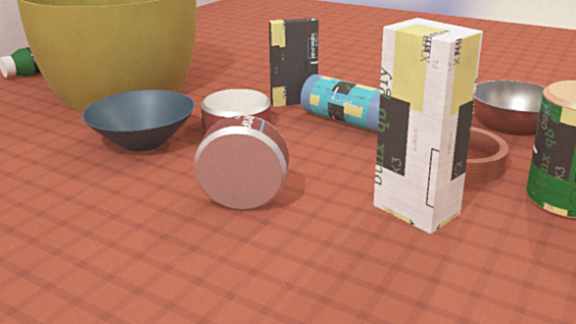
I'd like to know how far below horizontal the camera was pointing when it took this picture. 27 deg.
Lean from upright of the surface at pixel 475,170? 0 deg.
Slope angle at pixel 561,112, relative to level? 90 deg.
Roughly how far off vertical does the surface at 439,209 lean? 0 deg.
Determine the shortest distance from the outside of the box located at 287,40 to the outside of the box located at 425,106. 24.8 cm.
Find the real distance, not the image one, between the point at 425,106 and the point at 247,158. 16.1 cm.
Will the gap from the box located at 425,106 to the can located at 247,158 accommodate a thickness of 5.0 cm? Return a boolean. True
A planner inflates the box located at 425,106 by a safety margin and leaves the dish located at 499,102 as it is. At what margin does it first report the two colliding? 17.5 cm.
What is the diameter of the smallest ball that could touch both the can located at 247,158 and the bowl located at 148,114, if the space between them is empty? 8.5 cm.
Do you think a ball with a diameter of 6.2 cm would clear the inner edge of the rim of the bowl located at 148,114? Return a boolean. True
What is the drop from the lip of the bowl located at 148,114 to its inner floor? 3.9 cm.
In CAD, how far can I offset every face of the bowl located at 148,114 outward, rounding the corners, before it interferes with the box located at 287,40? 12.1 cm.
